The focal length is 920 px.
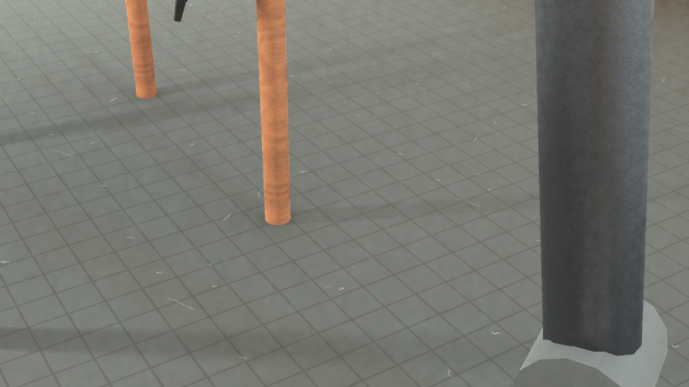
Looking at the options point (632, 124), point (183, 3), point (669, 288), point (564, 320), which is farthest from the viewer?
point (669, 288)

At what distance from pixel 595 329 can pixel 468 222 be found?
47.3 cm

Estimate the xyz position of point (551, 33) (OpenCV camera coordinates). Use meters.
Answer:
(0.108, -0.084, 0.483)

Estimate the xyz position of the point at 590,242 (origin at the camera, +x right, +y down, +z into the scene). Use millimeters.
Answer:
(140, 28, 526)

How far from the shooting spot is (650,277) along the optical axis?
93.8 cm

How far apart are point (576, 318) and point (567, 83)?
0.493ft

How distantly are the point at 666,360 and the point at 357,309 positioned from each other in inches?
11.23

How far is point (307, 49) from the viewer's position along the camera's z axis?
4.741ft

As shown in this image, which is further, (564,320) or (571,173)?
(564,320)

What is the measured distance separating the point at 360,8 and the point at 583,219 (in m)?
1.139

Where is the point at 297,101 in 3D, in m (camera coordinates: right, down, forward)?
(-0.065, -0.128, 1.283)

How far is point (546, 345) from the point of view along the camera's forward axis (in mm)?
578

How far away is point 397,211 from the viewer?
1.041 meters

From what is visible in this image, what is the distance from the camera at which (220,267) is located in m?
0.946

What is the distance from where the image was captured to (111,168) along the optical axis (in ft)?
3.671

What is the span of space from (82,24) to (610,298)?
47.10 inches

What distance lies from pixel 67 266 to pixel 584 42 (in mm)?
642

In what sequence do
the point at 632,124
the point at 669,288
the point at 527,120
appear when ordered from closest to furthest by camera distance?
the point at 632,124, the point at 669,288, the point at 527,120

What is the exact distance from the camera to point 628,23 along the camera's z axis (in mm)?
469

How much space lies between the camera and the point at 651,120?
124.2 cm

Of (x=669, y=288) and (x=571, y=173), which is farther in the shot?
(x=669, y=288)

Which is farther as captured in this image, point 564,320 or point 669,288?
point 669,288

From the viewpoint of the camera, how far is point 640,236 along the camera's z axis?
1.758 feet
